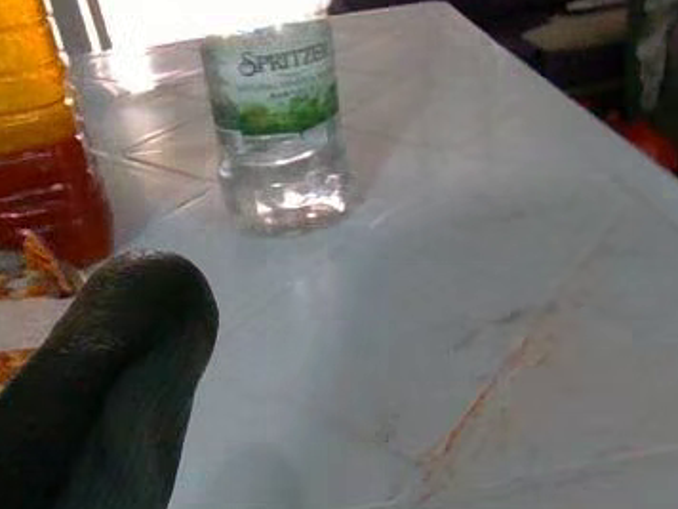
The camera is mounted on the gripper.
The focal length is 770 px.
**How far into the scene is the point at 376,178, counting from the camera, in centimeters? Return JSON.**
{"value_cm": 41.6}

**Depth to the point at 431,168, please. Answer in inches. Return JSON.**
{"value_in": 16.5}

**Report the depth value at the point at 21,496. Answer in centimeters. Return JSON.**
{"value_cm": 5.9}

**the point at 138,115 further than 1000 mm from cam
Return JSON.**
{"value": false}

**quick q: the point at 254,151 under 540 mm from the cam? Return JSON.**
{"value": true}

